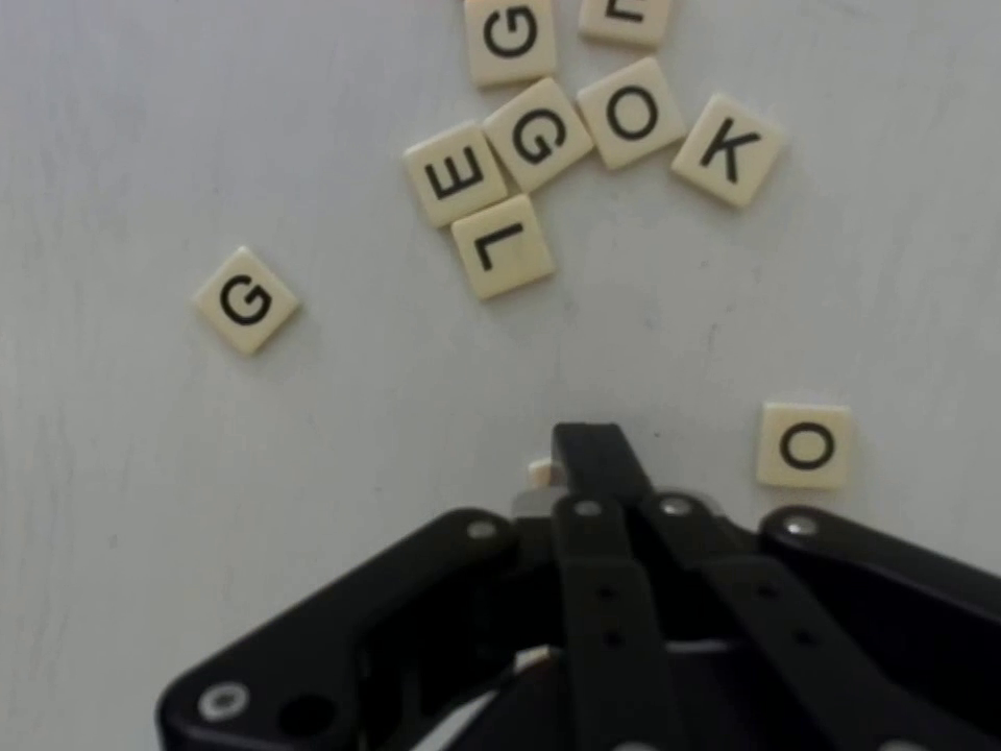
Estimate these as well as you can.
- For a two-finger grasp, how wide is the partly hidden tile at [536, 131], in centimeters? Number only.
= 1.9
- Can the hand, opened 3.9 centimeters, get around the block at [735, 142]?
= Yep.
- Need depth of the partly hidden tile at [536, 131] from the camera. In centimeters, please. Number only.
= 16.5
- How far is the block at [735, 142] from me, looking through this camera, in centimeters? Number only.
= 16.3
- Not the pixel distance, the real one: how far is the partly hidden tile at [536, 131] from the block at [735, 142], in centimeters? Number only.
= 4.2
